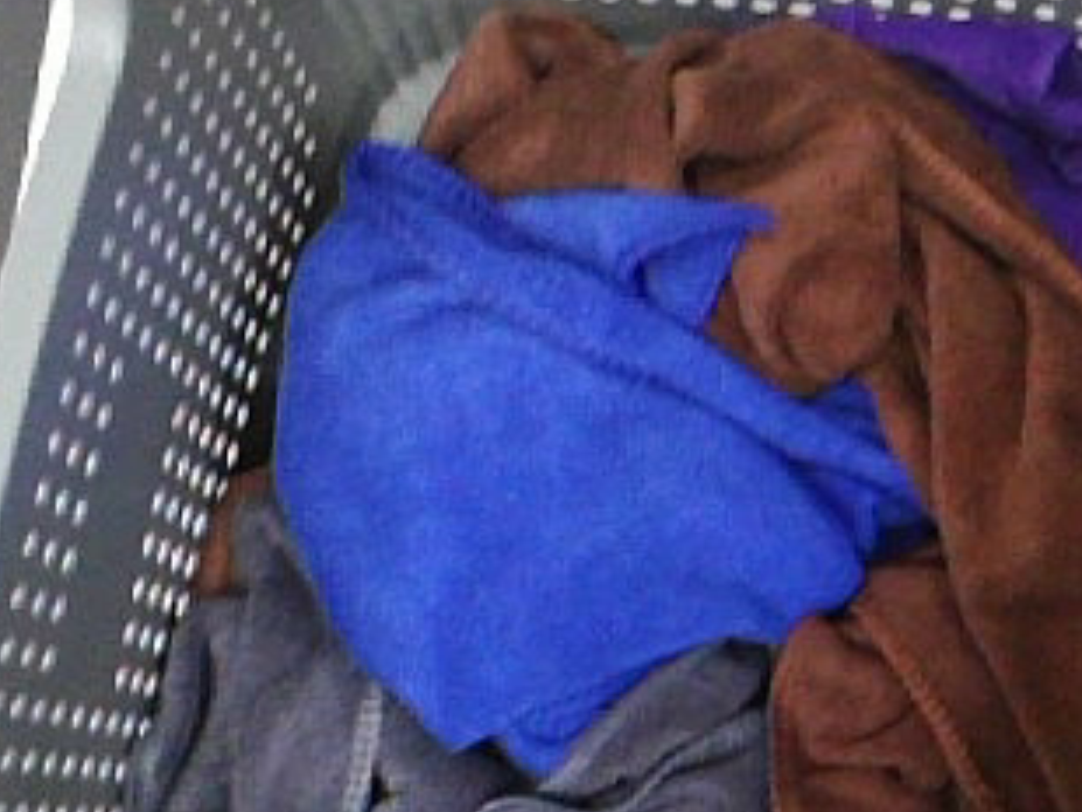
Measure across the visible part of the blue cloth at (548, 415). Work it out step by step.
Real size ≈ 13.6 cm
Opposite edges: (400, 149), (679, 651)
Apparent size = sqrt((679 - 400)^2 + (651 - 149)^2) = 574 px
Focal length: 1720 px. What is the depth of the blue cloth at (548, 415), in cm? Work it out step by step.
Distance = focal length * real size / apparent size = 1720 * 13.6 / 574 = 40.8 cm
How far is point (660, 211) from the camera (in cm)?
38.9
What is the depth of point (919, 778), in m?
0.379
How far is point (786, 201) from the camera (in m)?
0.397
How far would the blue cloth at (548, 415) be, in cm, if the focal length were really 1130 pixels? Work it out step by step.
Distance = focal length * real size / apparent size = 1130 * 13.6 / 574 = 26.8 cm
